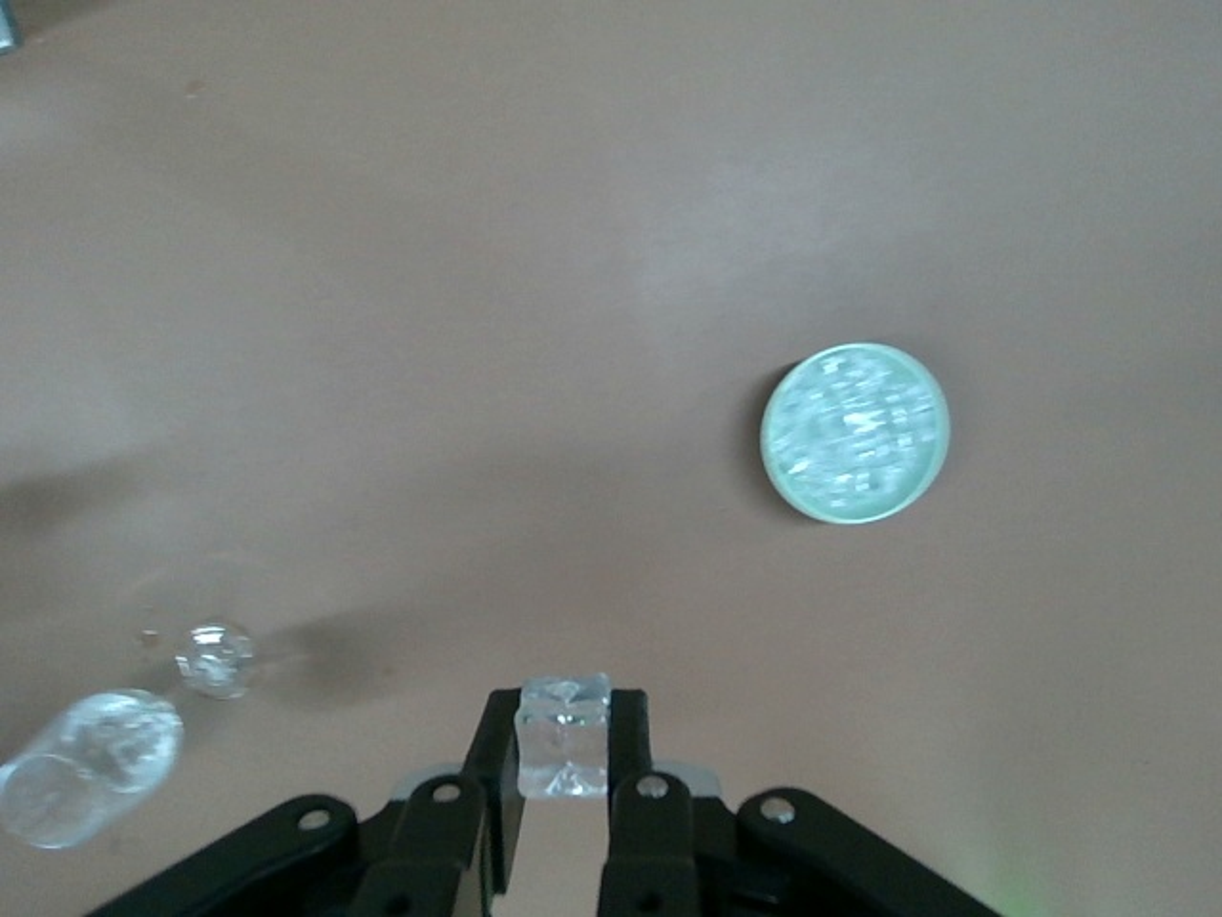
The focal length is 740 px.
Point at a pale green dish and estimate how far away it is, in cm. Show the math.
Position in the image: (854, 438)
Edges: (762, 432), (949, 432)
Size in the image = 949 - 762 = 187 px
Real size ≈ 13.8 cm
Depth = focal length × real size / size in the image = 740 × 13.8 / 187 = 54.6 cm
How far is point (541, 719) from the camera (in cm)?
14.7
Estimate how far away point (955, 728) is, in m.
0.641
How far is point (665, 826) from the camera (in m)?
0.107
